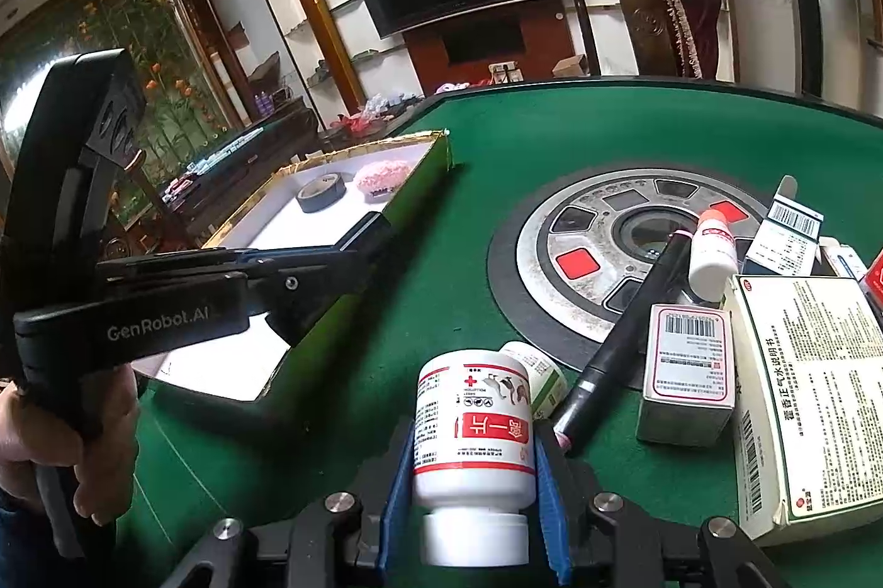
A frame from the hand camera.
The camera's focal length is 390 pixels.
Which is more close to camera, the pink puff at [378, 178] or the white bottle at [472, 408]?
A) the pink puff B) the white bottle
B
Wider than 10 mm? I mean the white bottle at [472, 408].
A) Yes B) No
A
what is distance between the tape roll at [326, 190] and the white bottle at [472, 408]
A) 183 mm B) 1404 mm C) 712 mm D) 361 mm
D
